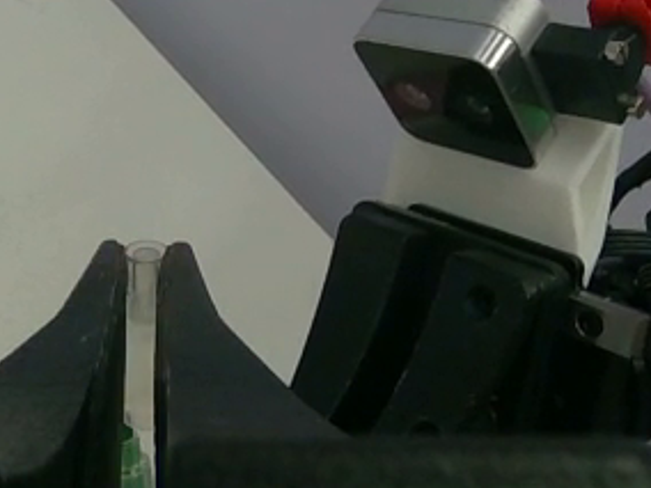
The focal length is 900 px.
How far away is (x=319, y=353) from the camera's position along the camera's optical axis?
0.227 meters

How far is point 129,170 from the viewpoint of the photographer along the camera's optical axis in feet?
2.040

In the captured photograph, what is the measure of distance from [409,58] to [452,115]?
0.063 feet

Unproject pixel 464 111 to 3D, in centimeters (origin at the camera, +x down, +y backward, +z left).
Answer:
(-3.1, -21.5, -3.2)

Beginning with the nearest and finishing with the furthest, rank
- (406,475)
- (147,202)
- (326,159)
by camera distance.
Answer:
(406,475) < (147,202) < (326,159)

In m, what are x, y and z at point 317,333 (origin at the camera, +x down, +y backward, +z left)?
(0.022, -0.229, 0.003)

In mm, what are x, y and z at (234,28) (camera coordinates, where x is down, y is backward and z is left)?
(-185, -753, 77)

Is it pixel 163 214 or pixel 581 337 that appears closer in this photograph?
pixel 581 337

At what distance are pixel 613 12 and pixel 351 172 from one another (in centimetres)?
57.2

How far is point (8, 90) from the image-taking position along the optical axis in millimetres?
580

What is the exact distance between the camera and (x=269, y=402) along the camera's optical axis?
0.085m

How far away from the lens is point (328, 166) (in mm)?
778

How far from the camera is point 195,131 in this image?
701mm

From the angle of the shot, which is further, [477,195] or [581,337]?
[477,195]

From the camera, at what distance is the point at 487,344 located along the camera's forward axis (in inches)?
7.94

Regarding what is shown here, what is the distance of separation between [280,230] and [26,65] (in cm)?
23.3

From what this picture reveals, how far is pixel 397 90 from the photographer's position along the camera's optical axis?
0.225 meters

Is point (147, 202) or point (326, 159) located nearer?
point (147, 202)

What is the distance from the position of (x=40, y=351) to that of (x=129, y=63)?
0.627 metres

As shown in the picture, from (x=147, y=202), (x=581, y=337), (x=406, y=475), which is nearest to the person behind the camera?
(x=406, y=475)

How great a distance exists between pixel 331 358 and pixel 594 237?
0.068m

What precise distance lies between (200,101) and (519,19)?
1.823 ft

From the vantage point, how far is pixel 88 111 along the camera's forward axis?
0.627 m
